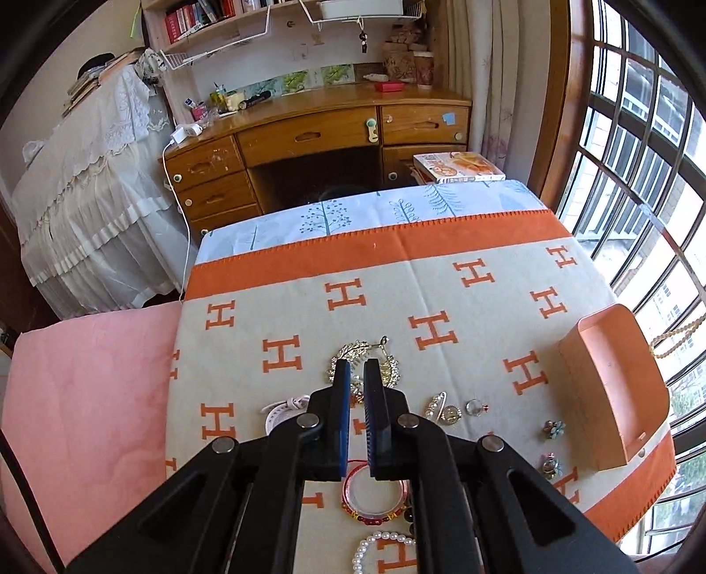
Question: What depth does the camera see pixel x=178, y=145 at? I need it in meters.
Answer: 0.765 meters

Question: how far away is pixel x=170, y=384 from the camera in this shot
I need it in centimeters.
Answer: 28.7 centimeters

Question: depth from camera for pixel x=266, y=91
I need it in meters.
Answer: 1.011 meters

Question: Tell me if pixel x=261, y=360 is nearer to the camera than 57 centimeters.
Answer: Yes

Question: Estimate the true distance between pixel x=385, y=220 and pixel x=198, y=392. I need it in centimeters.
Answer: 36.6 centimeters

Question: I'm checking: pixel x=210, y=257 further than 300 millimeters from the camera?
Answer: Yes

